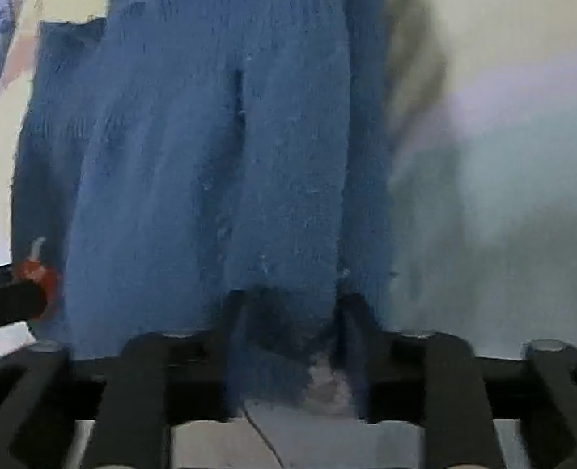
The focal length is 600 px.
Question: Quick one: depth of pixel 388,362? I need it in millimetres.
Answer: It's 95 millimeters away.

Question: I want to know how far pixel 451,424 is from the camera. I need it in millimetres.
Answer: About 71 millimeters.

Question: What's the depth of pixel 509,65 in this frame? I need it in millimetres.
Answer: Close to 166 millimeters.

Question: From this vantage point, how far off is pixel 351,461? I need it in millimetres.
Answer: The depth is 177 millimeters.

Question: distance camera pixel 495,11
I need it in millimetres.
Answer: Pixel 495,11 sits about 172 millimeters away.

